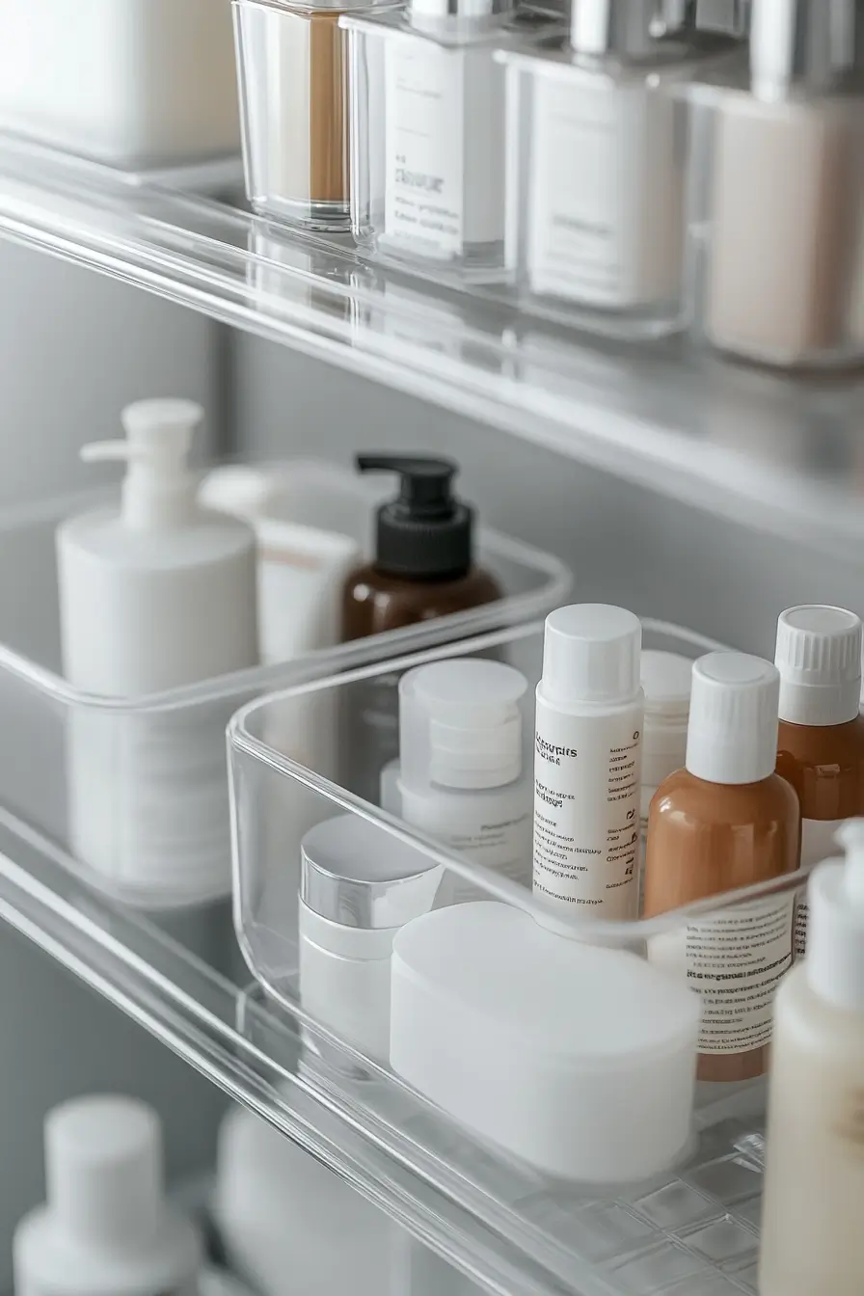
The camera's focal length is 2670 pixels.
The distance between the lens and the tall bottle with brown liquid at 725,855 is 74.9 cm.
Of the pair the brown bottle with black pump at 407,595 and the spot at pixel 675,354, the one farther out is the brown bottle with black pump at 407,595.
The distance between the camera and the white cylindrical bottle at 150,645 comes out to 94.7 cm.
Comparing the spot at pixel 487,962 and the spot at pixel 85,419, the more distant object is the spot at pixel 85,419.
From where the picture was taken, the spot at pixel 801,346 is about 66.5 cm away.
